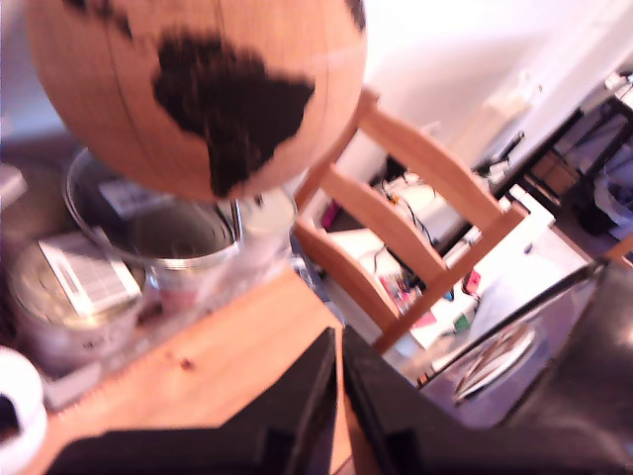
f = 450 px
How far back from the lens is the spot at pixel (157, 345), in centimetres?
about 47.2 cm
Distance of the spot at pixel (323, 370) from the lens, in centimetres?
about 10.2 cm
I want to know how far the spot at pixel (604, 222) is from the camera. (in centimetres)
about 276.7 cm
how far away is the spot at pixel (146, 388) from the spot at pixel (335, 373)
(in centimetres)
about 39.5 cm
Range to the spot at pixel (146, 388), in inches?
about 17.6 in
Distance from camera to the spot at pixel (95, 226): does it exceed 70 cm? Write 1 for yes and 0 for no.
0
